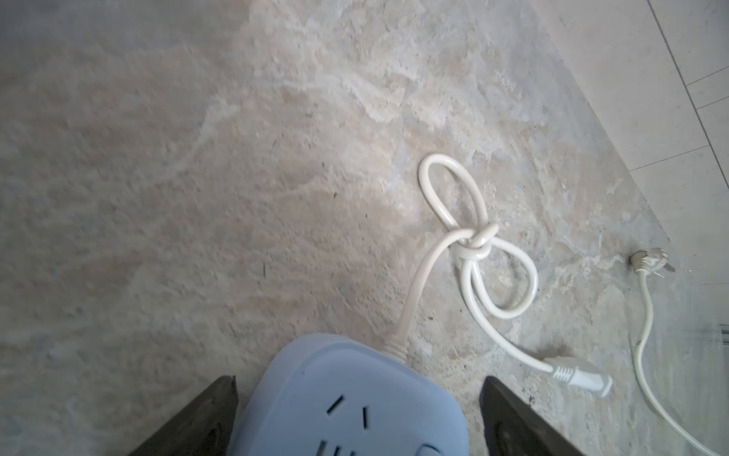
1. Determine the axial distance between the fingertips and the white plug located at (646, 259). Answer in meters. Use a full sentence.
The along-axis distance from the fingertips to the white plug located at (646, 259) works out to 0.219 meters.
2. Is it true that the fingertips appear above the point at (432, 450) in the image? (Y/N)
Y.
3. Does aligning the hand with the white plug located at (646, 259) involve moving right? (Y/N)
Y
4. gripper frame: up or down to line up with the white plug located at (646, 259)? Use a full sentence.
To aim directly at the white plug located at (646, 259), the end effector must shift, in its own frame, down.
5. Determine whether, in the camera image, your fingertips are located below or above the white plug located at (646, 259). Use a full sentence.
The fingertips appear below the white plug located at (646, 259) in the camera image.
